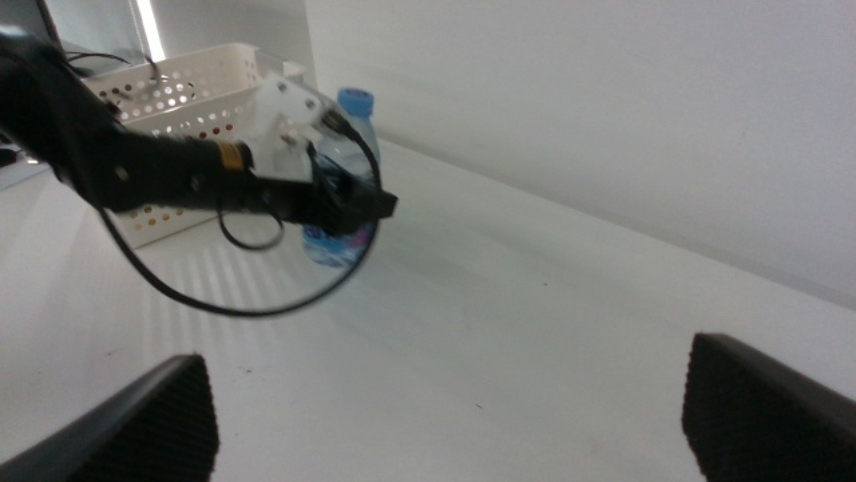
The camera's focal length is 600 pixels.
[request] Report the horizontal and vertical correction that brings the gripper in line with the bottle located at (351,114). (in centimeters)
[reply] Left 7.0 cm, up 0.0 cm.
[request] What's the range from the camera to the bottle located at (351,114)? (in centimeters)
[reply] 49.9 cm.
